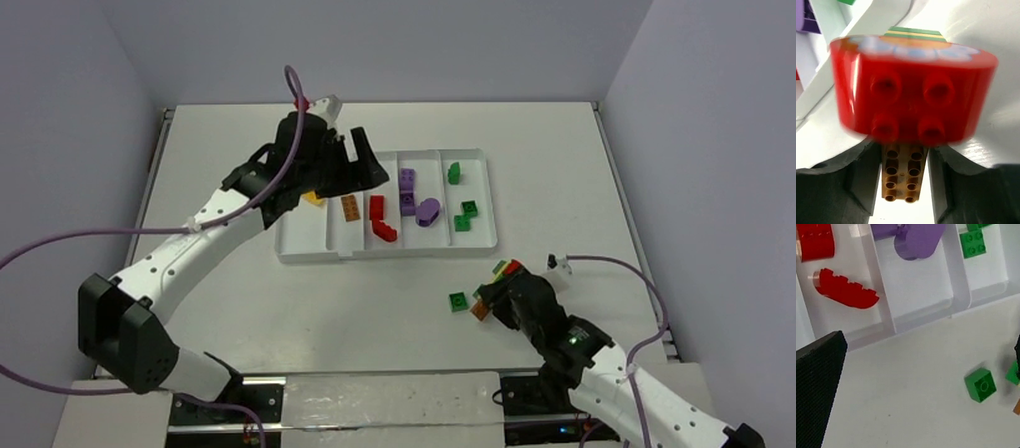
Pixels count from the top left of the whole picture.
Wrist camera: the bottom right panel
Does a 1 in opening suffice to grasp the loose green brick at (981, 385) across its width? no
